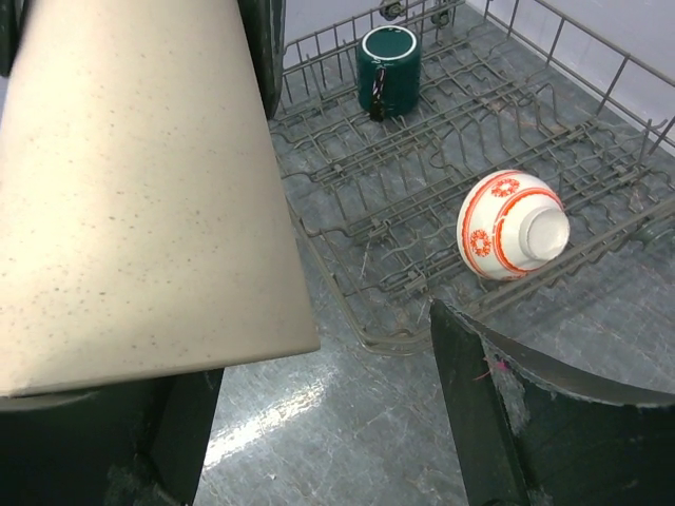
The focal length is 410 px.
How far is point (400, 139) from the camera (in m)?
0.570
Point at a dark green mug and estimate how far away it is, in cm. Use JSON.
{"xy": [386, 70], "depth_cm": 51.8}
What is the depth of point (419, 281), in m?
0.440
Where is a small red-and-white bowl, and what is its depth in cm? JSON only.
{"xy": [512, 224], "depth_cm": 37.2}
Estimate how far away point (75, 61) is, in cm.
8.6
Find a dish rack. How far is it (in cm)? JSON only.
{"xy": [422, 158], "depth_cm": 54.8}
